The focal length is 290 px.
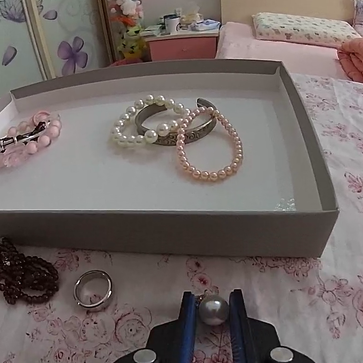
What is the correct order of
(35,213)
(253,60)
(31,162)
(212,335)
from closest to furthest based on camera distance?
(212,335)
(35,213)
(31,162)
(253,60)

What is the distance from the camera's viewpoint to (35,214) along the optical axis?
13.3cm

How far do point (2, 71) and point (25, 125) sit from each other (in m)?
1.19

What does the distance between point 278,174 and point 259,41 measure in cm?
153.6

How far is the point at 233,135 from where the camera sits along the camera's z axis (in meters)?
0.21

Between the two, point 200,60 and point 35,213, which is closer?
point 35,213

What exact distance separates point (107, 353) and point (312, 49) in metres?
1.64

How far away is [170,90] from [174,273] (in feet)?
0.68

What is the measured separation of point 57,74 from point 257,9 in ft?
4.48

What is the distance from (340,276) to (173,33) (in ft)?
6.29

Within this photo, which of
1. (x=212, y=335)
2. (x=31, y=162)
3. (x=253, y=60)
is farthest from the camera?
(x=253, y=60)

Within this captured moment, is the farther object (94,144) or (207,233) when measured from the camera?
(94,144)

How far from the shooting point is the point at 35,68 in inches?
52.86

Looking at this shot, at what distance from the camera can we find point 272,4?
1.67 m

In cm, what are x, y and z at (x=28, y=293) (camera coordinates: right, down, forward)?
(-8.7, 5.8, 13.6)

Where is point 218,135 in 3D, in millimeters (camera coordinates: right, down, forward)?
(28, -36, 221)

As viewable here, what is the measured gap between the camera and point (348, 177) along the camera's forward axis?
6.90 inches

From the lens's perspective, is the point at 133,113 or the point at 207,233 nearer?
the point at 207,233

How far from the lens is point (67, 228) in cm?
13.8

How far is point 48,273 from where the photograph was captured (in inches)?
5.49

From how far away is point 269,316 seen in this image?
11.3 centimetres

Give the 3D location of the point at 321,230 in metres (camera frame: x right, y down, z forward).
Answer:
(0.061, 0.020, 0.115)

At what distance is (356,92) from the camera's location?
283 mm
